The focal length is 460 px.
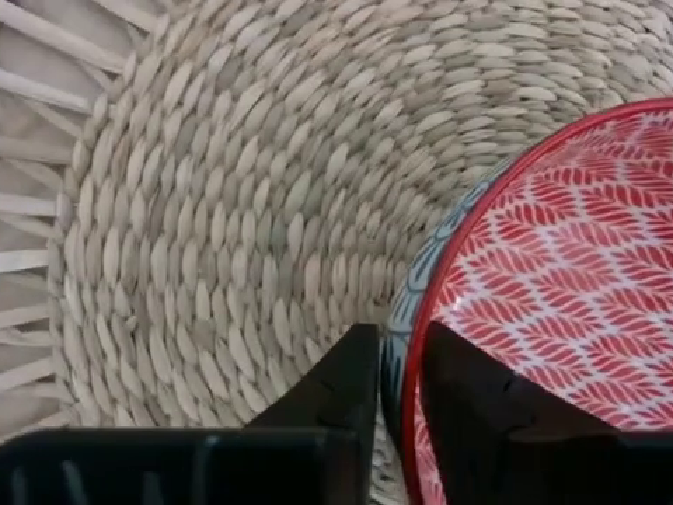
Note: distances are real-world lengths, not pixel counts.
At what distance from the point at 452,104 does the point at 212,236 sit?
0.081m

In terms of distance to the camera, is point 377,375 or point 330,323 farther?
point 330,323

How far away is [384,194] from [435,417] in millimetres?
67

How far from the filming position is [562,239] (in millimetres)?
127

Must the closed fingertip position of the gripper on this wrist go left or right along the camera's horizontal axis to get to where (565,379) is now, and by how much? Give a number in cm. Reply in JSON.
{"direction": "right", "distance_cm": 5.1}

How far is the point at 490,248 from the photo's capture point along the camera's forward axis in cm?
12.4

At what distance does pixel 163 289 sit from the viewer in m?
0.122

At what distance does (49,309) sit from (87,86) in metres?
0.059

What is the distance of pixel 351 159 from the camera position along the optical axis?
13.2cm

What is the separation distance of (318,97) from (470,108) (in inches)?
1.83

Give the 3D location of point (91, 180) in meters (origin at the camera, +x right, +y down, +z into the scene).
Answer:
(-0.063, -0.019, 0.121)

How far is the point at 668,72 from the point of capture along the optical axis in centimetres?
14.9

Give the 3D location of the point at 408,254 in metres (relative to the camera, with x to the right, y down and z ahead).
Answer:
(0.022, 0.001, 0.135)

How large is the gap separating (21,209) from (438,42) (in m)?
0.123

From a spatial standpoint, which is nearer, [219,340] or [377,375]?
[377,375]

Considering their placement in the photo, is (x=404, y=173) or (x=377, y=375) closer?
(x=377, y=375)

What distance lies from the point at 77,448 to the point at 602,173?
0.129 metres

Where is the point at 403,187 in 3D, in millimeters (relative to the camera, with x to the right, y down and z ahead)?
(20, -19, 134)

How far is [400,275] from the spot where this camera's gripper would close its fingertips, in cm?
2.9

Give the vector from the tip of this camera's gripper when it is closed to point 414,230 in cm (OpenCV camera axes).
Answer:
(0.7, -2.6, 2.7)

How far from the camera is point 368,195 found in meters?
0.132

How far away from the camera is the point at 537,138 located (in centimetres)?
14.1

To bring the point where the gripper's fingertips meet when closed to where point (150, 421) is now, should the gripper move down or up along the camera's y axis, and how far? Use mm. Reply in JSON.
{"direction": "down", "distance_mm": 25}

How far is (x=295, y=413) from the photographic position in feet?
0.204

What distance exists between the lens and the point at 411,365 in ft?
0.262
